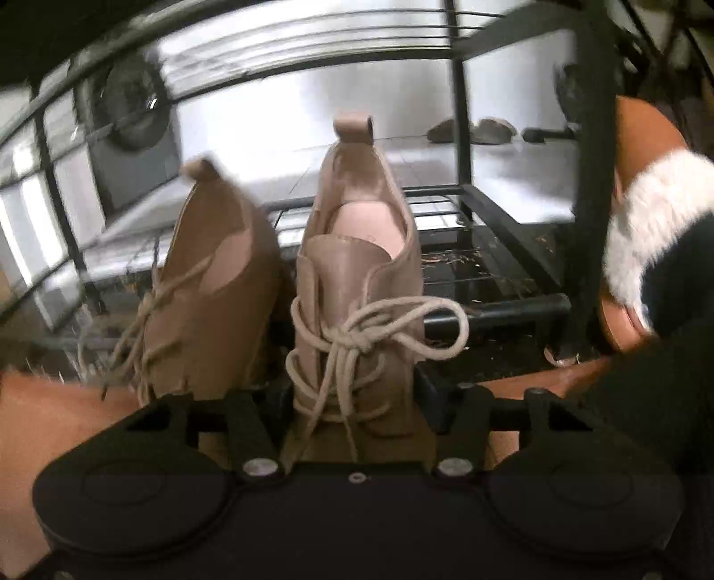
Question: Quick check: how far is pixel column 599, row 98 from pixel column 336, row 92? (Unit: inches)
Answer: approx. 55.8 inches

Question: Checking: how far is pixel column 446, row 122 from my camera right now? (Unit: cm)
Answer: approx. 113.5 centimeters

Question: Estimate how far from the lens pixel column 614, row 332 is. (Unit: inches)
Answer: approx. 7.1 inches

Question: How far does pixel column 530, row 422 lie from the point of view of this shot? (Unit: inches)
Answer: approx. 2.8 inches

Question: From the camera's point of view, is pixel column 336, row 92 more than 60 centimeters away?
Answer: yes

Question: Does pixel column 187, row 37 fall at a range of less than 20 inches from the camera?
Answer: no

